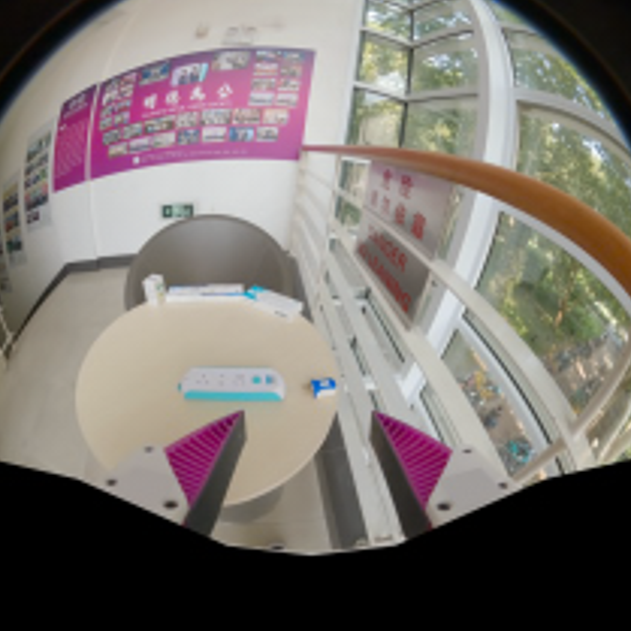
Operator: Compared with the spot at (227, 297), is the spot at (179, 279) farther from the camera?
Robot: Yes
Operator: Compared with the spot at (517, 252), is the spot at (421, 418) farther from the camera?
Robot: Yes
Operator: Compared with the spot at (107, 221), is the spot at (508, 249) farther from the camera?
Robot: No
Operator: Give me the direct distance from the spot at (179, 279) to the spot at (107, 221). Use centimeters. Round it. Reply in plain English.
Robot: Measured point to point, the spot at (179, 279) and the spot at (107, 221) are 189 cm apart.
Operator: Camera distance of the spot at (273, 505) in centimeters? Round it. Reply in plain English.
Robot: The range from the camera to the spot at (273, 505) is 87 cm.
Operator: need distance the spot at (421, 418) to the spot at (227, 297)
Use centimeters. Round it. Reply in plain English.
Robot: The 3D distance between the spot at (421, 418) and the spot at (227, 297) comes to 187 cm.
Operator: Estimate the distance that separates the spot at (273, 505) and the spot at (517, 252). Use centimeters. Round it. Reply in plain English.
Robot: Measured in 3D, the distance from the spot at (273, 505) to the spot at (517, 252) is 170 cm.
